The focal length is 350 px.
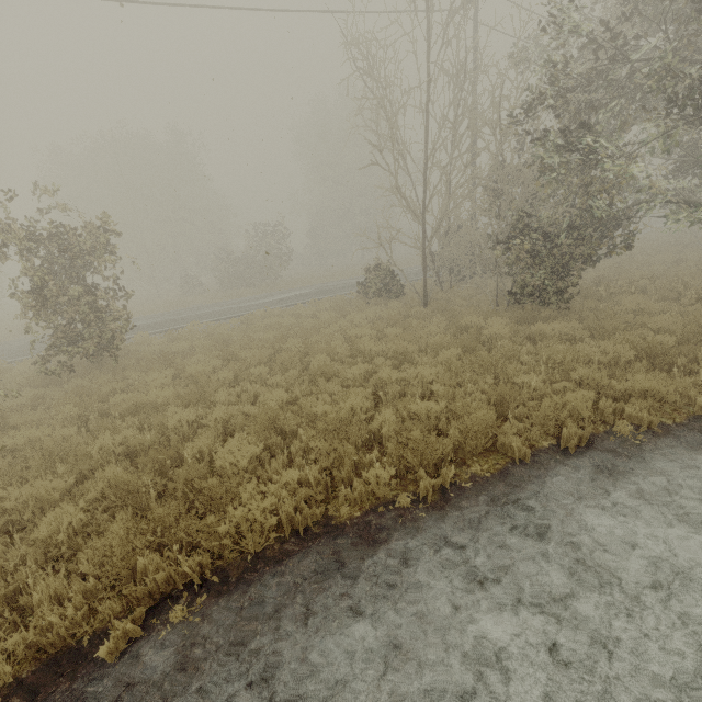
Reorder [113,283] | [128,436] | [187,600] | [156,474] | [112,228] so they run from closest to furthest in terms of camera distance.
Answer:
[187,600] < [156,474] < [128,436] < [112,228] < [113,283]

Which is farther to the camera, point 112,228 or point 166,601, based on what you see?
point 112,228

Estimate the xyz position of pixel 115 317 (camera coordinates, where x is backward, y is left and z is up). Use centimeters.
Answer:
(-1088, 729, 104)

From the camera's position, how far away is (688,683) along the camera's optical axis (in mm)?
2697

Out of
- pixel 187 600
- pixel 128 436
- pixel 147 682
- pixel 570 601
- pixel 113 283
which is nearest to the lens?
pixel 147 682

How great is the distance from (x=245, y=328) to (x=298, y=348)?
5107 mm

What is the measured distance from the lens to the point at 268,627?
3354 mm

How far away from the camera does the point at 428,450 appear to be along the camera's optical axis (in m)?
4.82

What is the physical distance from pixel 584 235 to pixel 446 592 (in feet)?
34.4

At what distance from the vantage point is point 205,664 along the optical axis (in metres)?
3.12

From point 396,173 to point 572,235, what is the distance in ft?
19.5

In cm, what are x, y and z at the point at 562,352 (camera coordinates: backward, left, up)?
(-698, -420, -3)

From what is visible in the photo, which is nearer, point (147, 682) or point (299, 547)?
point (147, 682)

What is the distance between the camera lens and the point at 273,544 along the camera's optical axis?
13.8 ft

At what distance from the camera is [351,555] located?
3963 mm

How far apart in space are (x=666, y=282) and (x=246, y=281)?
89.3ft

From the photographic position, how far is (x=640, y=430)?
17.5 feet

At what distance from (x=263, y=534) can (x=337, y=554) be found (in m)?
0.99

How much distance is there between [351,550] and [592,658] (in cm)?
230

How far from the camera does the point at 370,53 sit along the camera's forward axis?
1343 cm

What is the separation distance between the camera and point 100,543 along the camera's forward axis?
3.78m

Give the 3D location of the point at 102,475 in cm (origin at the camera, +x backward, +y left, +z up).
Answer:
(-493, 349, -175)
